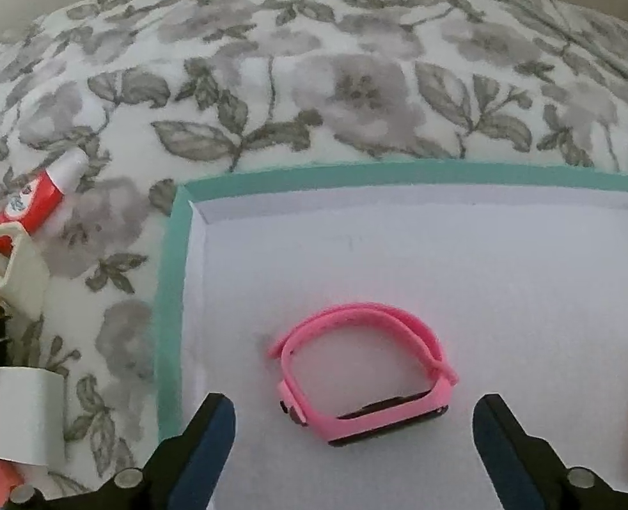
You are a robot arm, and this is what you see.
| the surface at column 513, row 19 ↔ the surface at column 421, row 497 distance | 0.342 m. |
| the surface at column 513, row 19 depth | 0.253 m. |
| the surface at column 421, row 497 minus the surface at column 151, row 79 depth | -0.086 m. |
